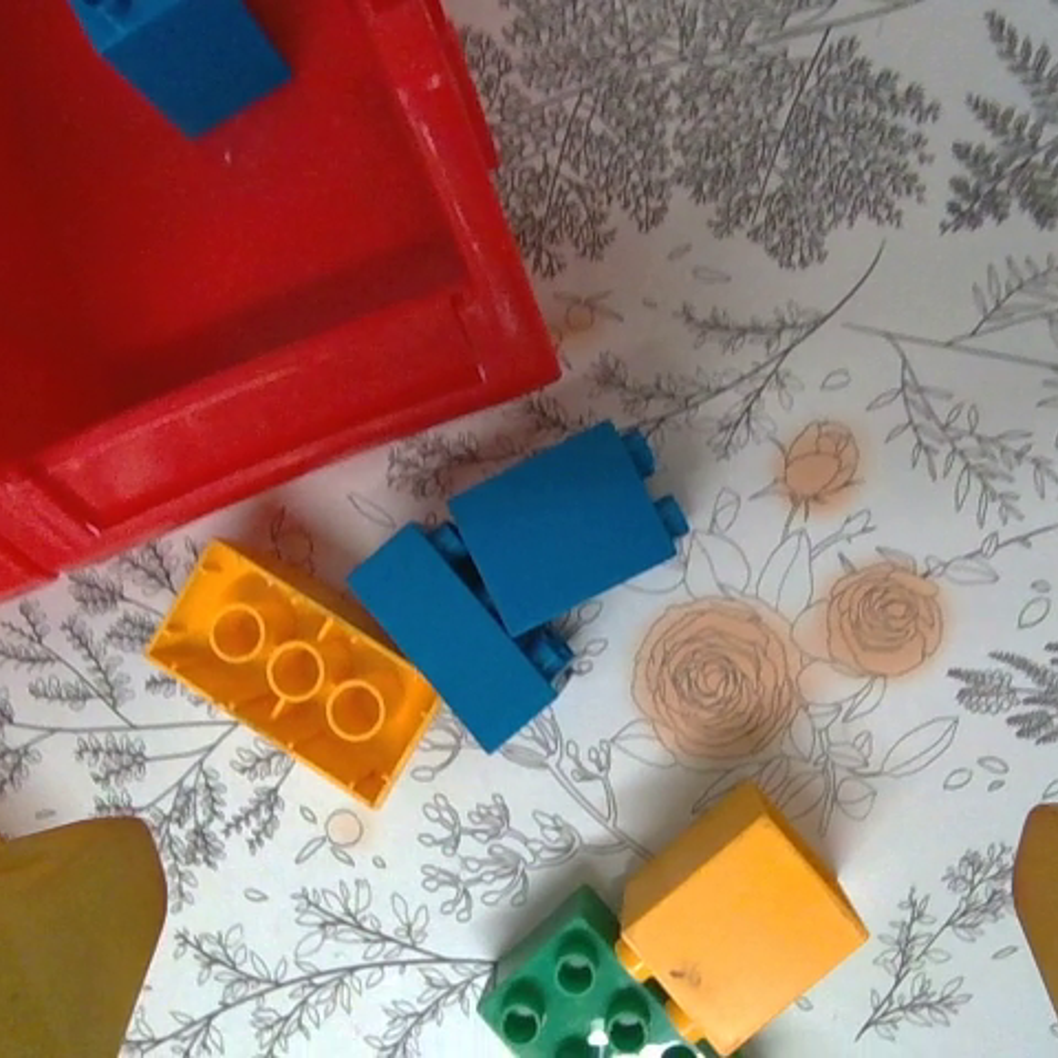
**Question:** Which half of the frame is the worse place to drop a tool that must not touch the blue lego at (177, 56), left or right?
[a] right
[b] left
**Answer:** b

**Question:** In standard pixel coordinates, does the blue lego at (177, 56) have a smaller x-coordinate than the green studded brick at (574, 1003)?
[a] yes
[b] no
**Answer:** a

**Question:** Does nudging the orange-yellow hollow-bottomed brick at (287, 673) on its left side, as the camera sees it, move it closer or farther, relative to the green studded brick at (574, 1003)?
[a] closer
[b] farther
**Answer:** a

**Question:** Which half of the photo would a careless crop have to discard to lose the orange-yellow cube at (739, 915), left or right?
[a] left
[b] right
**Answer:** b

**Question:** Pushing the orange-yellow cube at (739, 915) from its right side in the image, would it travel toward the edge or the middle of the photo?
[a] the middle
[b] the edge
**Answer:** a

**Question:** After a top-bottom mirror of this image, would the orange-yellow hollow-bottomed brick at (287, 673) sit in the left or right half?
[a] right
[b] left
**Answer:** b

